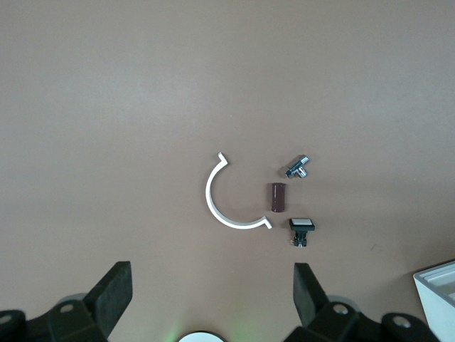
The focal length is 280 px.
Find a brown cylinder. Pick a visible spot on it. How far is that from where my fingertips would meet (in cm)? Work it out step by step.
Where the fingertips would meet: pixel (212, 278), depth ≈ 16.4 cm
Brown cylinder: pixel (279, 188), depth ≈ 59.3 cm
Ahead = object depth − fingertip depth = 59.3 − 16.4 = 42.9 cm
Right of the fingertips ≈ 11.6 cm
Down from the fingertips ≈ -3.1 cm
Distance = √(ahead² + right² + down²) = √(42.9² + 11.6² + (-3.1)²) = 44.5 cm
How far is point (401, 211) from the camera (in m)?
0.62
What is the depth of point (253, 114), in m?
0.59
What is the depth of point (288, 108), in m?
0.59
